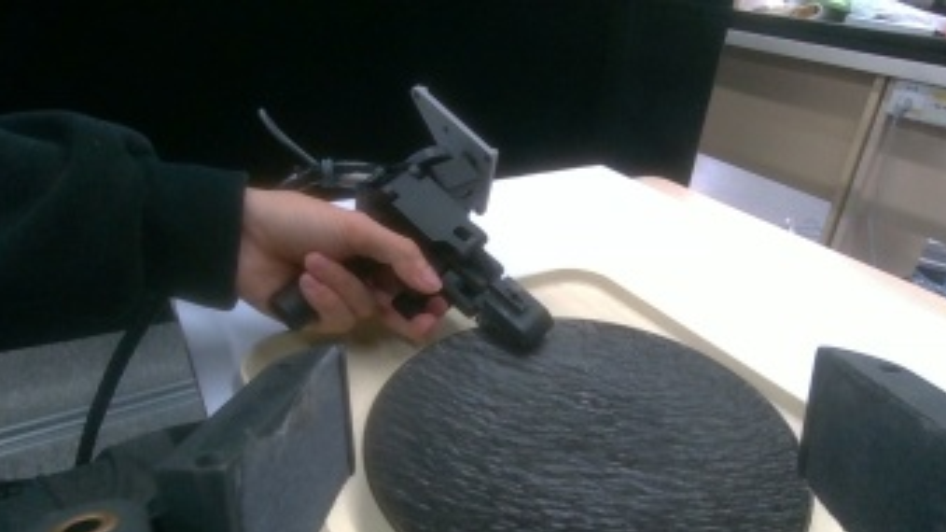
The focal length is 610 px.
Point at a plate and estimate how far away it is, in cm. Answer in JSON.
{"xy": [586, 463], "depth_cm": 29.0}
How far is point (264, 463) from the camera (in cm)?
6.7
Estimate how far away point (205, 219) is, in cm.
33.4
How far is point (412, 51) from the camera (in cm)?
86.3
